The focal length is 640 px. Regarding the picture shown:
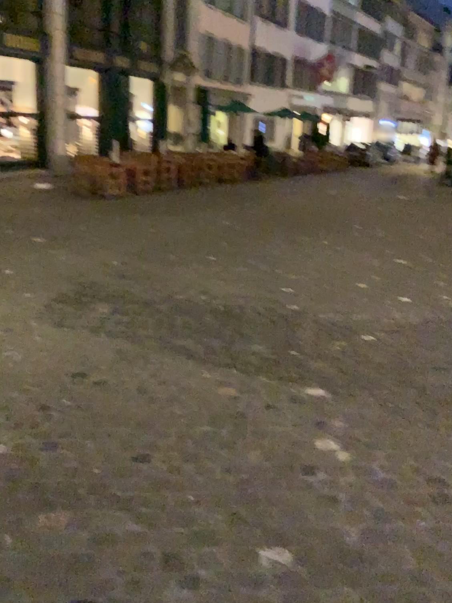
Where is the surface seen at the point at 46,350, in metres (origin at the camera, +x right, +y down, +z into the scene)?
(-1.06, 0.29, 3.76)

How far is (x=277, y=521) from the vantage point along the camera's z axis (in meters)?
2.19

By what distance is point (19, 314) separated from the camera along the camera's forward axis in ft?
14.5

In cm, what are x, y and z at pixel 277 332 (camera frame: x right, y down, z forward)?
(33, 20, 414)

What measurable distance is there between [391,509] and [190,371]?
1.47 metres

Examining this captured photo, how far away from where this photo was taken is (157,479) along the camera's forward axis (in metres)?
2.42

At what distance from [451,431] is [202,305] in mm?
2232

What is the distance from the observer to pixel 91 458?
256 cm

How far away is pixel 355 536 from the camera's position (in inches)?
83.6

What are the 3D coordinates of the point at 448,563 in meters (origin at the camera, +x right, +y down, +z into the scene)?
(0.69, 0.81, 2.01)

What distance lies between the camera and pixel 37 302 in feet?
15.5

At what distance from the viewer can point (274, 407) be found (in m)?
3.07

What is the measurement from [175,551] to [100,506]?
1.20 ft

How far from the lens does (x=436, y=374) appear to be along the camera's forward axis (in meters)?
3.50

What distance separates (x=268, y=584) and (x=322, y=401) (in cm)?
134

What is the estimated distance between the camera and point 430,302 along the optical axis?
4803 millimetres

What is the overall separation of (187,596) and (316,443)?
1.05 metres
